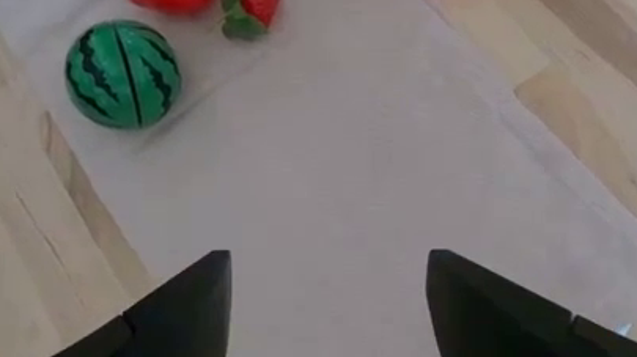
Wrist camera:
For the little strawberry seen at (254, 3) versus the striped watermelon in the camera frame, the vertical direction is up.
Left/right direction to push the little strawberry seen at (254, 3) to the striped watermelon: left.
